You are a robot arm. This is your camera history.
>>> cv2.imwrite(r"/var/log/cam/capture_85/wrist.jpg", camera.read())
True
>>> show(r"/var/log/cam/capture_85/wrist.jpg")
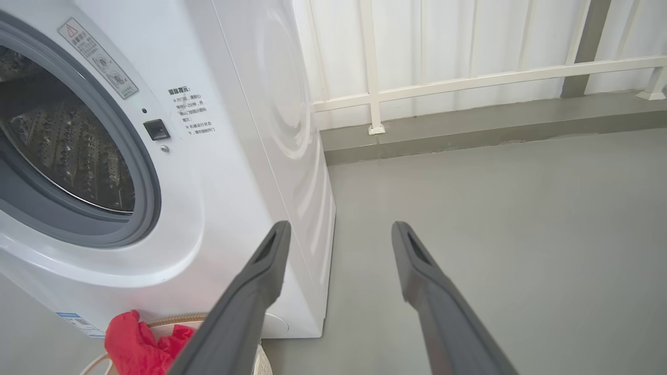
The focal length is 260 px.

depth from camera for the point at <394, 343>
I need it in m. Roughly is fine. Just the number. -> 0.49
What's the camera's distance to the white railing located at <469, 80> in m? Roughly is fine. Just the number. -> 1.03
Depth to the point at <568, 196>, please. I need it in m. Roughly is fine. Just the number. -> 0.71
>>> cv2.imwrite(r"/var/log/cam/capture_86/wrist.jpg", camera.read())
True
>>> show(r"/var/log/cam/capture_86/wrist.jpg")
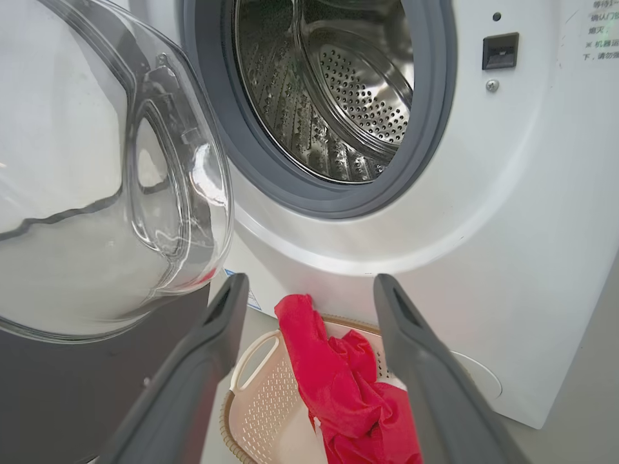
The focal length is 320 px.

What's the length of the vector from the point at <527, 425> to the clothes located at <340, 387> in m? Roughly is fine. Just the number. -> 0.26
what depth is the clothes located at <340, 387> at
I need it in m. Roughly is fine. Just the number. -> 0.38
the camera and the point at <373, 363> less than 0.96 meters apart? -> yep
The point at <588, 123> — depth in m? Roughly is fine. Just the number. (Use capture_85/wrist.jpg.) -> 0.93
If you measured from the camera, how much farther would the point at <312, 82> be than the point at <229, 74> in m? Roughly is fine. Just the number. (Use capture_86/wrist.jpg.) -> 0.20
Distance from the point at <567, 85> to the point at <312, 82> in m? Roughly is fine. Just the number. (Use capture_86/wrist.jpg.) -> 0.52
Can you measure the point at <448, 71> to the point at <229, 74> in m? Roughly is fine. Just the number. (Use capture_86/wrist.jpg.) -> 0.31
